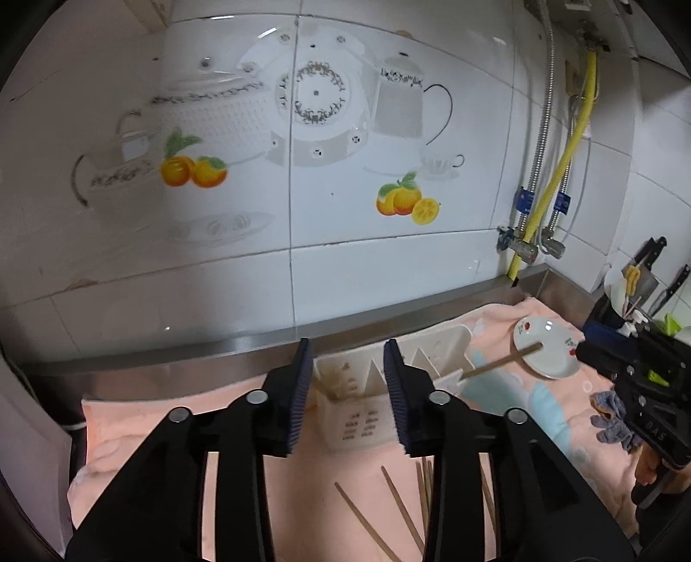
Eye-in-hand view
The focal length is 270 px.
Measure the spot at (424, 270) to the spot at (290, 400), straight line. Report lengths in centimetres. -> about 33.7 cm
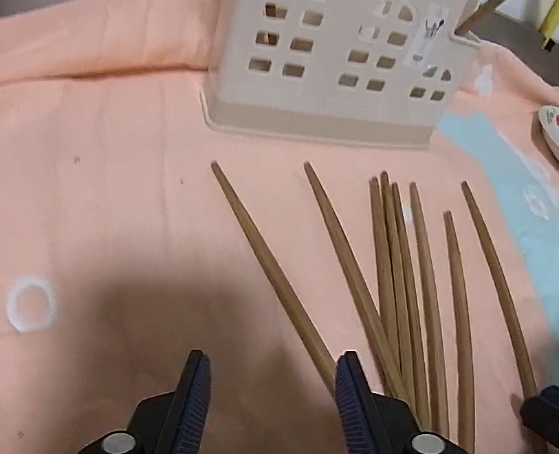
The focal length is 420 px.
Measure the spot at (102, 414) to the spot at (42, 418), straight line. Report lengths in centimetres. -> about 2.5 cm
